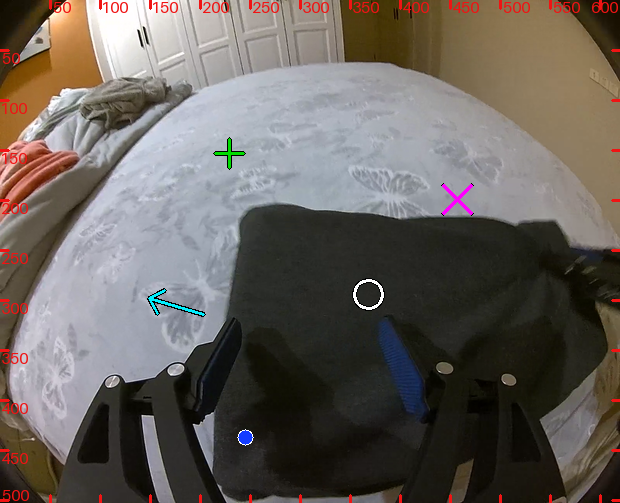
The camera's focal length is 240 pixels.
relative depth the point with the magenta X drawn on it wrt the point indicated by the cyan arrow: 38 millimeters.
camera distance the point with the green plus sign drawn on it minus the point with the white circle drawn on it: 213 millimeters.
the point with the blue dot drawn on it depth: 101 millimeters.
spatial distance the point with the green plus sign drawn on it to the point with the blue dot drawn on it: 394 millimeters.
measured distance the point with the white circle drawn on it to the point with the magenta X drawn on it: 181 millimeters.
